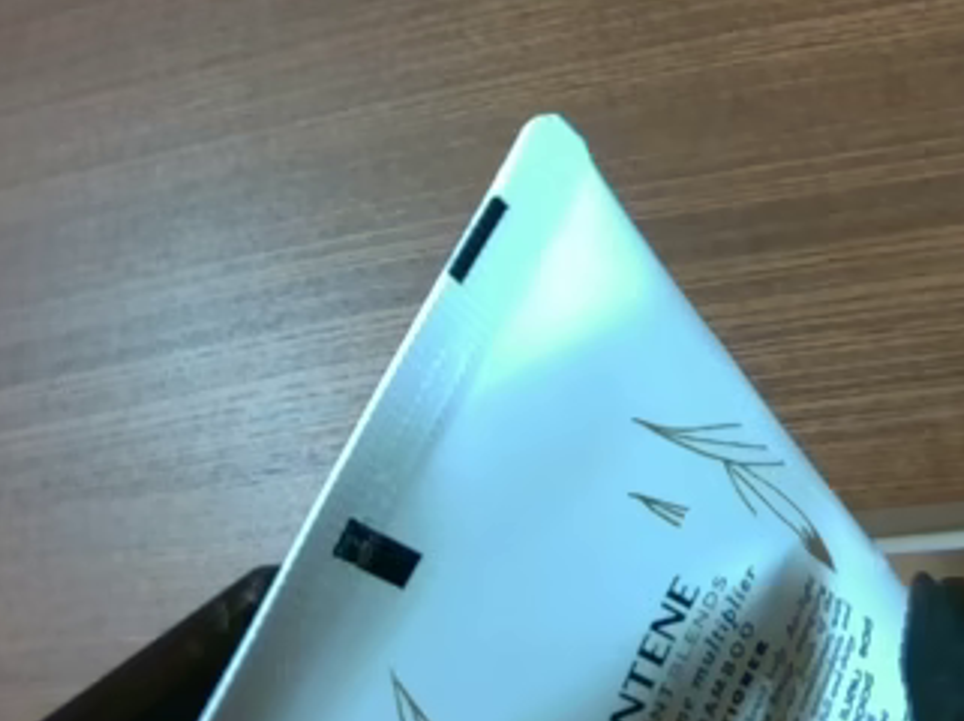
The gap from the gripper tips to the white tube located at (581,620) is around 0.5 centimetres.
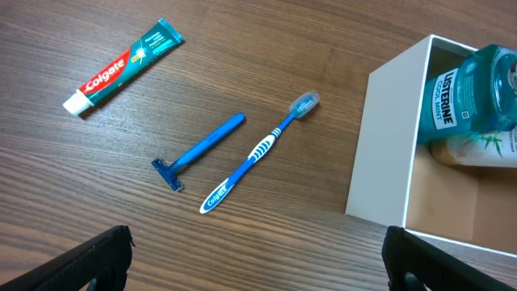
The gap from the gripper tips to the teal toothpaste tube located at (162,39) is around 27.5 centimetres.
